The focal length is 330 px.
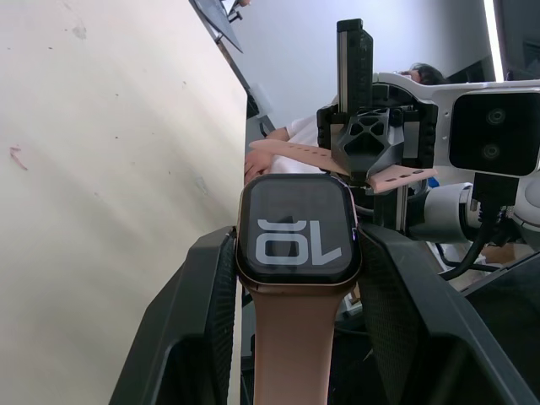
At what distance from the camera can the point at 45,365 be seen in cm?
10.5

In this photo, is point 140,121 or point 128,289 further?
point 140,121

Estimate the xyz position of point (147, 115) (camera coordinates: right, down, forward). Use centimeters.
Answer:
(-8.6, -6.2, 23.5)

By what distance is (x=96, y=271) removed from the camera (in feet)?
0.446

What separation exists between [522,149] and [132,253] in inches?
7.17

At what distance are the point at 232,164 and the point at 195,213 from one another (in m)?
0.126

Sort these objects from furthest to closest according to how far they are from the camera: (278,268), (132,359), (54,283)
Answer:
(54,283), (278,268), (132,359)

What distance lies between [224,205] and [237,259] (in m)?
0.192

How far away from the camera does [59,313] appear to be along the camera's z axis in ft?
0.380

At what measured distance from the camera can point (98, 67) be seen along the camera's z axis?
209 mm

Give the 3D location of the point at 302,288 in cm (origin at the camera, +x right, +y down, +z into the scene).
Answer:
(0.8, 2.2, 8.5)

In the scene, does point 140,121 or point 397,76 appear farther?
point 140,121

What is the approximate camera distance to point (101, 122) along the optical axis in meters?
0.185

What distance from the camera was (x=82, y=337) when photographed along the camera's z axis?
0.118 m

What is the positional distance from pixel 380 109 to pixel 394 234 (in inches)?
3.15

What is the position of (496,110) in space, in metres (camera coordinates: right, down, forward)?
(0.099, -0.040, 0.144)

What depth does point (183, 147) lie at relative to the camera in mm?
260

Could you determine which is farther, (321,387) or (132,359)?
(321,387)

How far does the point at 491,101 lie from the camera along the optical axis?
14.4 cm

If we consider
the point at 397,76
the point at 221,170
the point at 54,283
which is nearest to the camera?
the point at 54,283

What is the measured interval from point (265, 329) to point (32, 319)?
78 millimetres

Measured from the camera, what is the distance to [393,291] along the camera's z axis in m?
0.069
